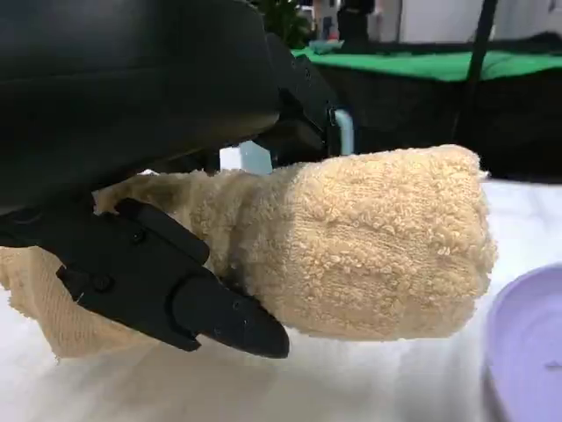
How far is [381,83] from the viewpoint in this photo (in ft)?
2.618

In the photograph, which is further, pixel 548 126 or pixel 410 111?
pixel 410 111

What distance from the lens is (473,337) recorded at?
185mm

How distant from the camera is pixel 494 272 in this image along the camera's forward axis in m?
0.235

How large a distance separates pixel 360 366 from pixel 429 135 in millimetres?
692

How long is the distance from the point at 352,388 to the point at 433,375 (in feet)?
0.130

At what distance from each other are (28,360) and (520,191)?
1.415ft

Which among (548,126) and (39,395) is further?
(548,126)

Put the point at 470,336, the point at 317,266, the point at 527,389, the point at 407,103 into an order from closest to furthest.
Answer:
the point at 317,266, the point at 527,389, the point at 470,336, the point at 407,103

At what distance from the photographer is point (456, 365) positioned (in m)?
0.168

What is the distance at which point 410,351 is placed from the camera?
179 millimetres

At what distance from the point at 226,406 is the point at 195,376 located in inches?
0.99

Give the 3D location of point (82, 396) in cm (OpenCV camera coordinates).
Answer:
(-9.8, 8.9, 16.4)

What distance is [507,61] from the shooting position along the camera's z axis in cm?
67.6

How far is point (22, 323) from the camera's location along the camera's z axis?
0.702 ft

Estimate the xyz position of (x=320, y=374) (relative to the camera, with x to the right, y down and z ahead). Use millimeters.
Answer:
(17, 80, 170)

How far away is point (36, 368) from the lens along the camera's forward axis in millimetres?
181
